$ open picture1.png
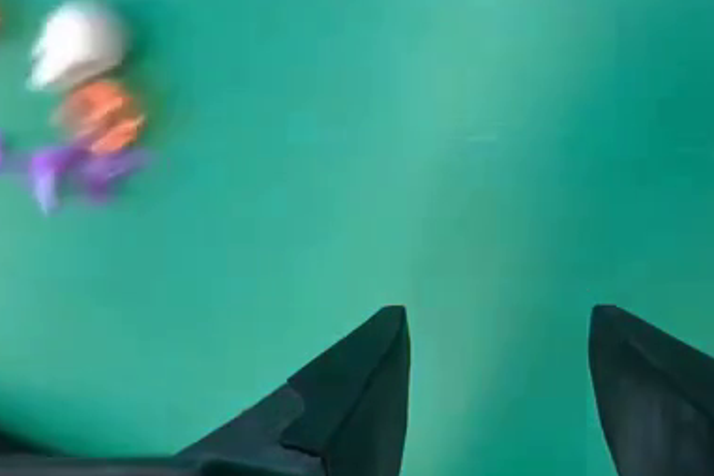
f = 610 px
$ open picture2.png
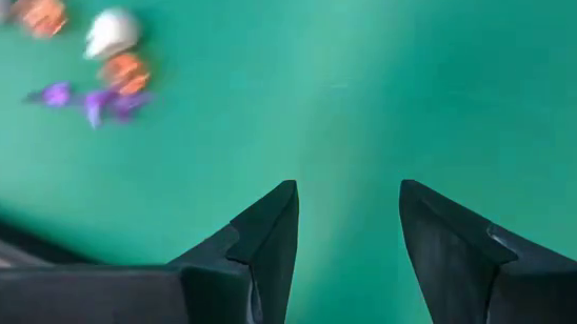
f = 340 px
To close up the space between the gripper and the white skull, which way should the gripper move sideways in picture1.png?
left
